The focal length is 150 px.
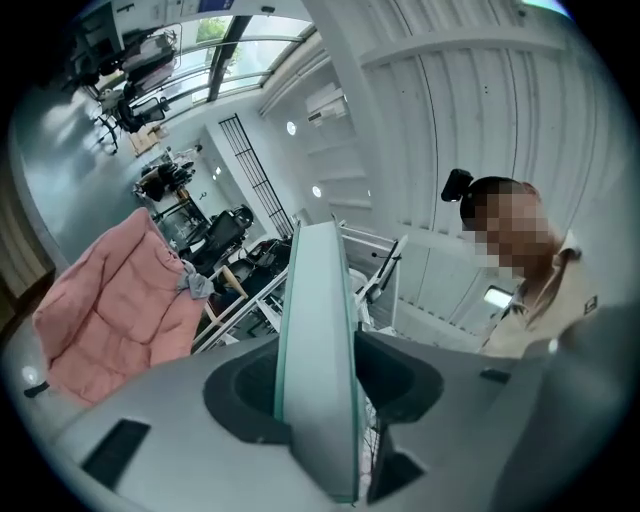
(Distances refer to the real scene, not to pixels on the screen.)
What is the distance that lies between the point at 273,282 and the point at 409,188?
1827mm

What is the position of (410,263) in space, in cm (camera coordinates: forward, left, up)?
(235.3, -151.3, -8.8)

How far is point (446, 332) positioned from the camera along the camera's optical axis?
2.591 meters

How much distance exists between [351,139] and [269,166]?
368.0 cm

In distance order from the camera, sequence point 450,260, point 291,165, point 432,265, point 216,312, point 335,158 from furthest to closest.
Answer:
point 291,165 → point 335,158 → point 432,265 → point 450,260 → point 216,312

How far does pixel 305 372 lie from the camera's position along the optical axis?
0.218 feet

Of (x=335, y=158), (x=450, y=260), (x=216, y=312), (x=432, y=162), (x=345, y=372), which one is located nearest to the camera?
(x=345, y=372)

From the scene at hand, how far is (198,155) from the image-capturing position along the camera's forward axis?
4.101 m

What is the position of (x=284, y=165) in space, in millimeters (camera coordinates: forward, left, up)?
(5993, 1632, 4124)

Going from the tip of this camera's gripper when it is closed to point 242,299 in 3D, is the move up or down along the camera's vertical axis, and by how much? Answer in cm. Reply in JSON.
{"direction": "down", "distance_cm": 26.2}

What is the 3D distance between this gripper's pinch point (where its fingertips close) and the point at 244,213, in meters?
1.586

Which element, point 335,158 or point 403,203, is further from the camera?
point 335,158

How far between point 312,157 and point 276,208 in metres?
2.772

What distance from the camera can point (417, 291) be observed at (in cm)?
264.3

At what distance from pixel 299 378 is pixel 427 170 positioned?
197.2cm

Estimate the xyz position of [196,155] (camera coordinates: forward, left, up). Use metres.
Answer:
(4.060, 4.695, 3.879)

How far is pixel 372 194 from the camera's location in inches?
70.17

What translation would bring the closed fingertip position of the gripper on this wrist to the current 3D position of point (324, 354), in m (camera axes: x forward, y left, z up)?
(-0.039, 0.006, 0.003)

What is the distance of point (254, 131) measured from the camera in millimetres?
4755

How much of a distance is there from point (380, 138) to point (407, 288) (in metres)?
2.686

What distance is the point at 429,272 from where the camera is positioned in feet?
7.096

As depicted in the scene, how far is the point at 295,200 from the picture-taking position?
22.846 ft

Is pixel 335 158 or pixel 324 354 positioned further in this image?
pixel 335 158

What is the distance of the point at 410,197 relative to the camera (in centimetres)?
165.5

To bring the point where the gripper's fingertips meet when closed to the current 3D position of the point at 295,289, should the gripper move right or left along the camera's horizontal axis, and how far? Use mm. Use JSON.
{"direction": "left", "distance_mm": 25}

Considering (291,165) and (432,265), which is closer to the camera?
(432,265)

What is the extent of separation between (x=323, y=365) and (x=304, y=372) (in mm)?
10
